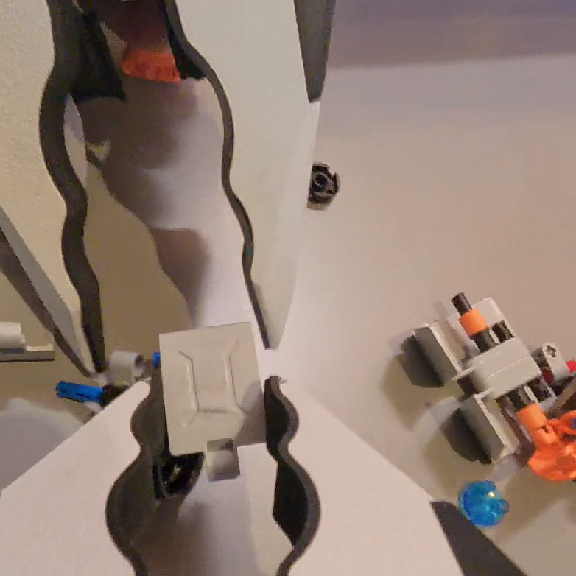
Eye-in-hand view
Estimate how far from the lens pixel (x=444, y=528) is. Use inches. Depth: 3.4 in.
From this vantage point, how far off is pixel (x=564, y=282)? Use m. Somewhere near 0.271 m.
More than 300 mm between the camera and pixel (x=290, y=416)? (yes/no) No.
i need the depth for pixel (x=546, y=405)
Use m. The camera is 0.226 m from pixel (x=546, y=405).
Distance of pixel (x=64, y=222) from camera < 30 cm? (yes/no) Yes.
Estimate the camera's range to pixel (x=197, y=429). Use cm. Looks like 13.7 cm.
